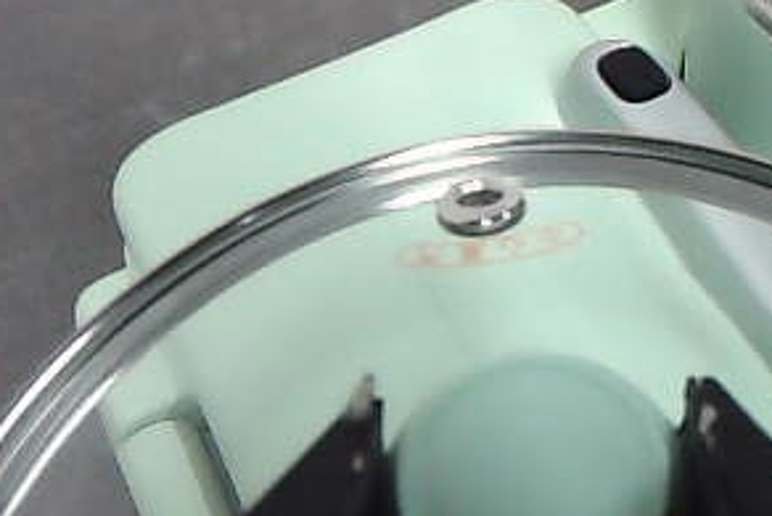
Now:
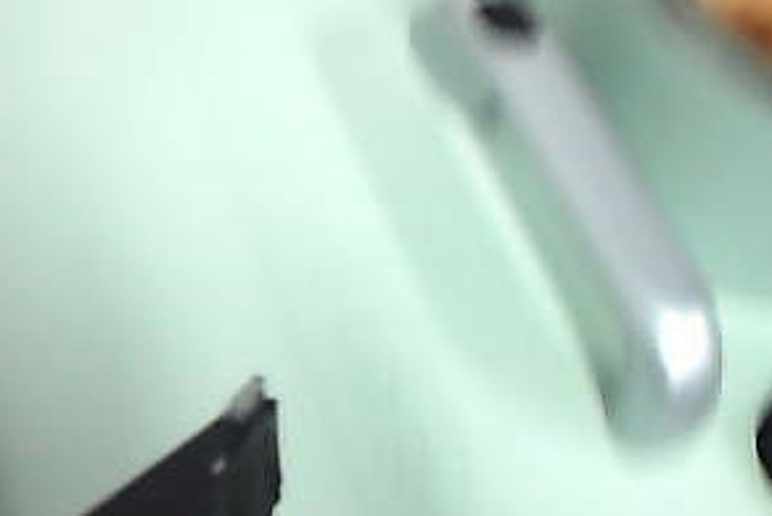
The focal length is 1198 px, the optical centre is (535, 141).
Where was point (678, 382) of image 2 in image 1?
out of view
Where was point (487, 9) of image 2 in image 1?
[618, 79]
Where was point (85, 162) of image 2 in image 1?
[308, 307]
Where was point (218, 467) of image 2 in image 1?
on the gripper
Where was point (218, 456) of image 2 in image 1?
on the gripper
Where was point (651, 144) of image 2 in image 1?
out of view
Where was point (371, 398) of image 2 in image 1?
hidden
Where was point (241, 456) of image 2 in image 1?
on the gripper
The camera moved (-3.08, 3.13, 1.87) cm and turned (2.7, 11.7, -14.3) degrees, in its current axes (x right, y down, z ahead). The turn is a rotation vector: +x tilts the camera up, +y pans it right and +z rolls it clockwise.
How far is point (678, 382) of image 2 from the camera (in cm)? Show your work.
Match in image 1: out of view, so can't triangulate
Depth ≈ 27.4 cm
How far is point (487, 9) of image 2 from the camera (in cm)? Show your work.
Match in image 1: (618, 79)
Lens distortion: small
With the camera's turn undone = (618, 79) rotated by (-2.7, -11.7, 14.3) degrees = (381, 127)
Disparity in y = 127 - 9 = 118 px
Pixels from centre = 127 - 141 = -14 px
Depth = (focal length · move down - pixels from centre · move ahead) / disparity = (1198 · 3.13 - (-14) · 1.87) / 118 = (3749.74 - (-26.18)) / 118 = 3775.92 / 118 = 32.0 cm
